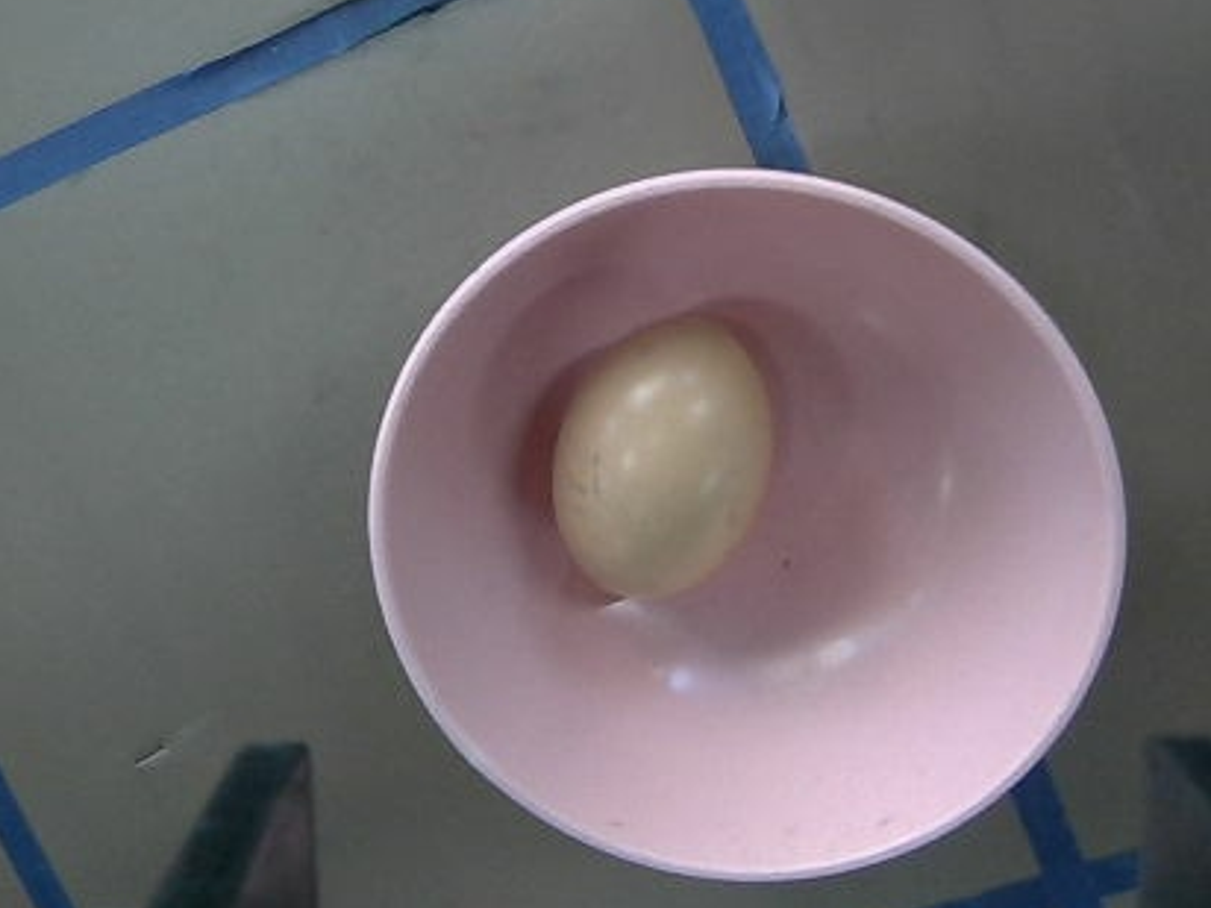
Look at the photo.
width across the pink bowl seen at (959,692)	13.5cm
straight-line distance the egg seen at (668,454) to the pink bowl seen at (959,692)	7.3cm
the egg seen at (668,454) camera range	26.3cm
